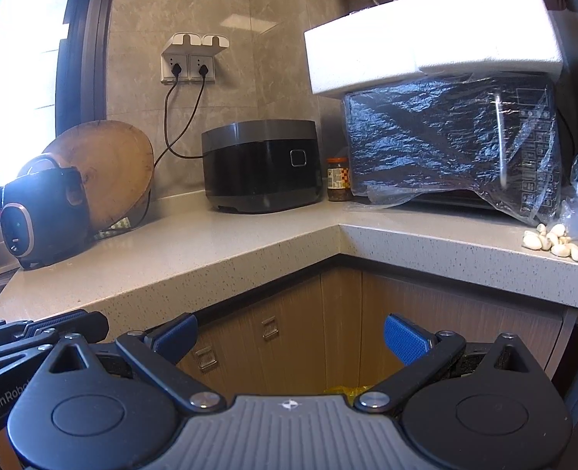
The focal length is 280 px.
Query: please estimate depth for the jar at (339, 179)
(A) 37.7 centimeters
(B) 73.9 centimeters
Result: (B)
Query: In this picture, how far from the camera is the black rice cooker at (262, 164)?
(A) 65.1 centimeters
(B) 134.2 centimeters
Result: (A)
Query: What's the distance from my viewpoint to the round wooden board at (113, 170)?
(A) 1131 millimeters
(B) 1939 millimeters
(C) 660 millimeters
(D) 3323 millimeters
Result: (C)
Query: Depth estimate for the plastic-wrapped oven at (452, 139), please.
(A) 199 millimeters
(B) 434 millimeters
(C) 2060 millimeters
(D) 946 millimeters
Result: (B)
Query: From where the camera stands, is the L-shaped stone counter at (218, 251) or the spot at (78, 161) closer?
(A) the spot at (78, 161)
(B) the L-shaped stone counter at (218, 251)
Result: (B)
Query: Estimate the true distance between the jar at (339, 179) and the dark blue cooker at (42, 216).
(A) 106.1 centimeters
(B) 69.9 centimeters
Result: (B)
